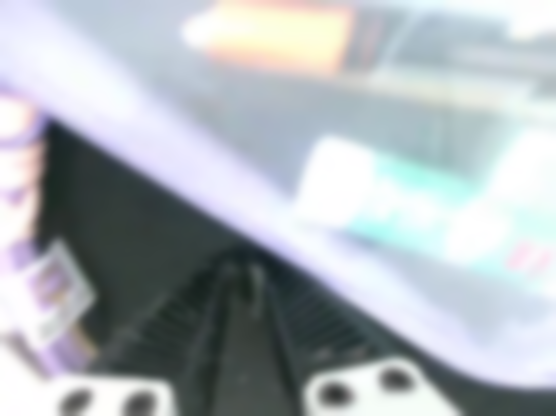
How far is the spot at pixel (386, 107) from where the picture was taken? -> 11 cm.
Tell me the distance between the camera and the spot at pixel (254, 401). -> 18 cm.
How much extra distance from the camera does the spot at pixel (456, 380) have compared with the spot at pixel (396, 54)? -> 5 cm.
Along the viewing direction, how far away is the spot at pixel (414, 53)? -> 10 cm.
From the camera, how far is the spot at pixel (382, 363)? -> 8 cm.
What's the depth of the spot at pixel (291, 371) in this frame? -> 8 cm.
